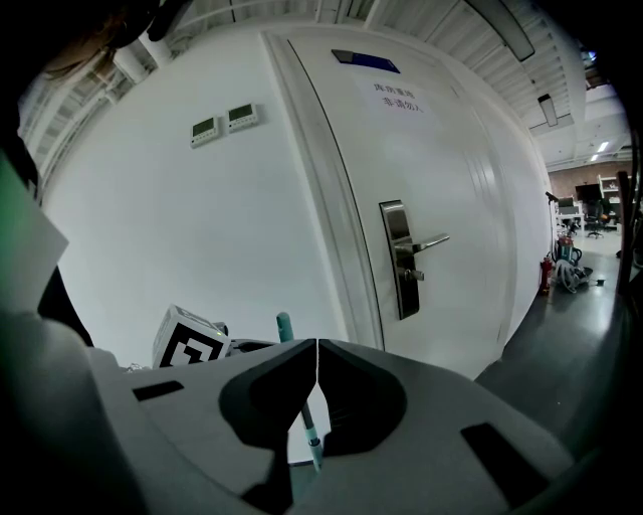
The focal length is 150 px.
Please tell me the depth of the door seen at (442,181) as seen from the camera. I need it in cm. 38.9 centimetres
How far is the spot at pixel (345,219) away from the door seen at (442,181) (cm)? 38.6 centimetres
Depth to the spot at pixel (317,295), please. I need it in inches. 14.3 inches
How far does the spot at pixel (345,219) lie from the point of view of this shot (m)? 0.341 metres
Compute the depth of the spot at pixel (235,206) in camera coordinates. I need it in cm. 31.3 centimetres
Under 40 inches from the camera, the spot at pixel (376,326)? yep
